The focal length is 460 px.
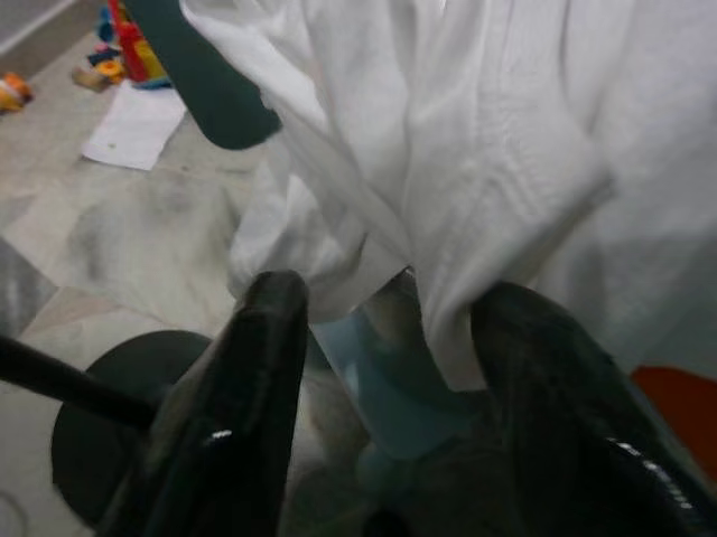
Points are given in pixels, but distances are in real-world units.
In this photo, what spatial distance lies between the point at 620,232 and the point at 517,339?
3.2cm

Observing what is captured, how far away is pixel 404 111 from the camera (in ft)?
0.38

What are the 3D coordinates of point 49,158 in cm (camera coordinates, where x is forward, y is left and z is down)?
(96.4, 66.3, -24.0)

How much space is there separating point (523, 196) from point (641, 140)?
2.4 cm

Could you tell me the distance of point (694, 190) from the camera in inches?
3.18

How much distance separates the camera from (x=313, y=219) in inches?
8.15

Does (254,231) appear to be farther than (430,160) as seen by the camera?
Yes

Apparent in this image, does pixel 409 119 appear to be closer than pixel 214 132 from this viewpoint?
Yes

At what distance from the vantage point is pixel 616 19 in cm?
8.8

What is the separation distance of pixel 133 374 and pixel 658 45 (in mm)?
832

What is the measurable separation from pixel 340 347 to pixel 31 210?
2.574 ft

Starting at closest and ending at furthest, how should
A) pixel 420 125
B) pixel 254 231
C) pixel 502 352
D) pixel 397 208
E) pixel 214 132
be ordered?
pixel 502 352 → pixel 420 125 → pixel 397 208 → pixel 254 231 → pixel 214 132

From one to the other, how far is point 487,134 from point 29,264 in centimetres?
100.7

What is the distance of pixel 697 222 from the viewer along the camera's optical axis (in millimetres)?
83

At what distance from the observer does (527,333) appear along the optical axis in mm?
75

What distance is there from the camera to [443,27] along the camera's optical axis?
0.337ft

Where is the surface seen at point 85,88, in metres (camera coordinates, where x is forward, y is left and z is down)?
(1.069, 0.651, -0.432)

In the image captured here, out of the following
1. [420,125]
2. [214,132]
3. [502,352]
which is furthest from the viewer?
[214,132]

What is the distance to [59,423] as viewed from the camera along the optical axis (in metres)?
0.71

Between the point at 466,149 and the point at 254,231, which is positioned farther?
the point at 254,231

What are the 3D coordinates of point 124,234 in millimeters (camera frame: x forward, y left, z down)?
(878, 457, -70)

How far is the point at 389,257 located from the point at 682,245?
11.5 centimetres

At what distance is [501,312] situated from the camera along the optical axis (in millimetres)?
80
